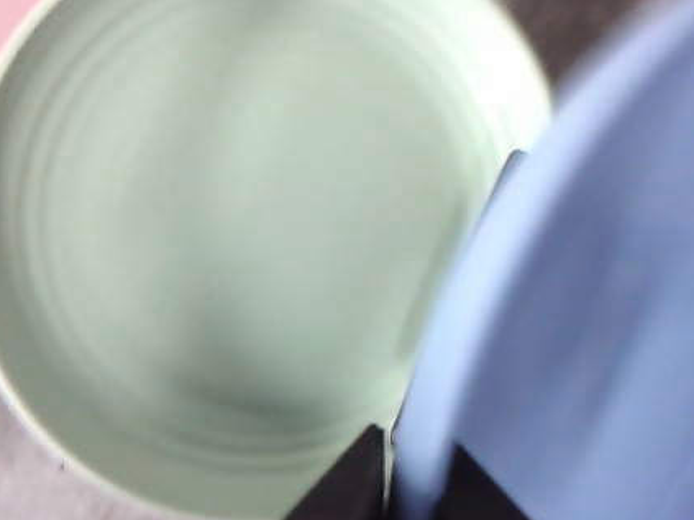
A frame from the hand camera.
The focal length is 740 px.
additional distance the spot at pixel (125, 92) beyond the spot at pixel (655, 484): 71 mm
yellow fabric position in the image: not visible
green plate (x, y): (233, 207)
